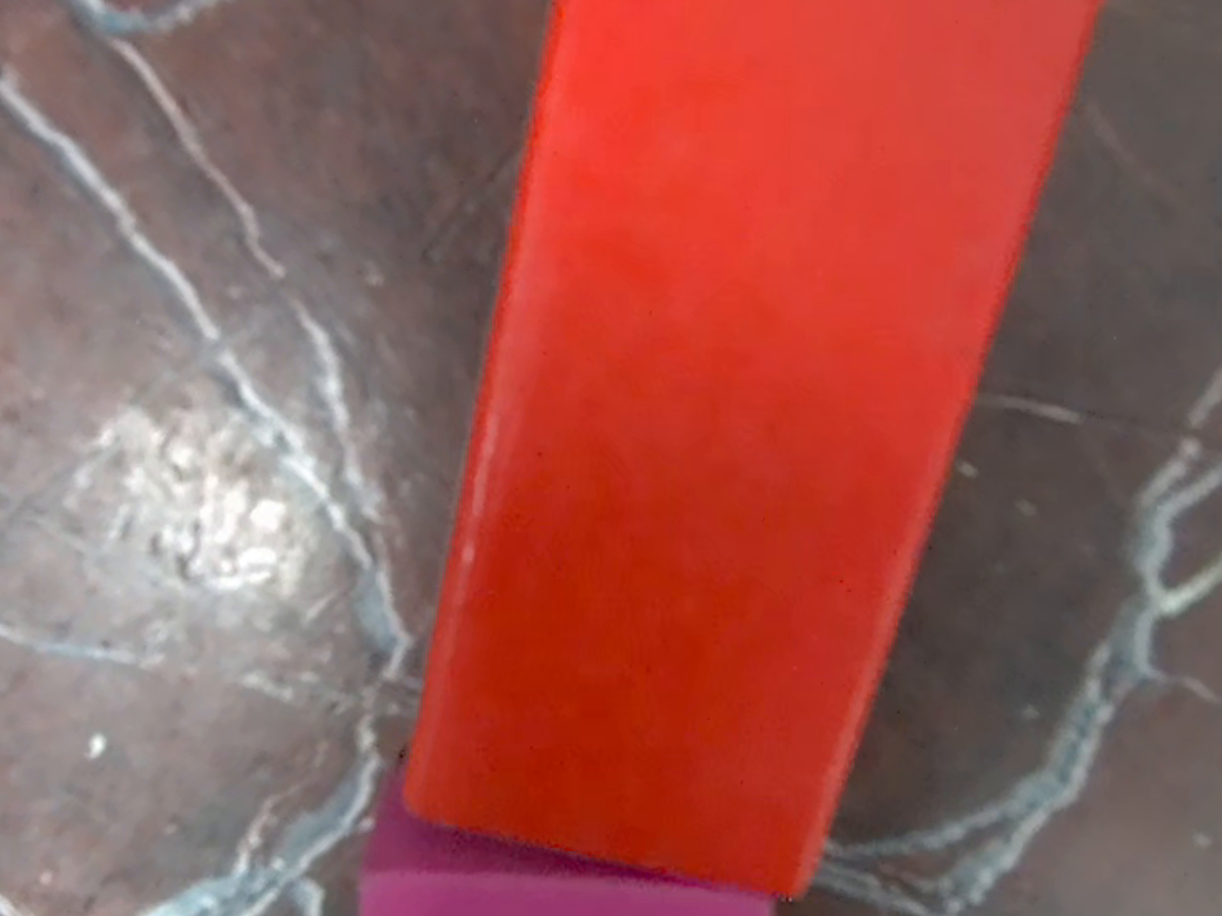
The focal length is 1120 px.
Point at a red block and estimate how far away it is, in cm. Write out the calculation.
Position in the image: (805, 87)
Edge pixels: (495, 317), (957, 431)
Span in the image = √((957 - 495)² + (431 - 317)²) = 476 px
Real span ≈ 2.9 cm
Depth = focal length · real span / span in the image = 1120 · 2.9 / 476 = 6.8 cm
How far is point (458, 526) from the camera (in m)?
0.07
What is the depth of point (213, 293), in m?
0.08
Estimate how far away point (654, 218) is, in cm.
6.5
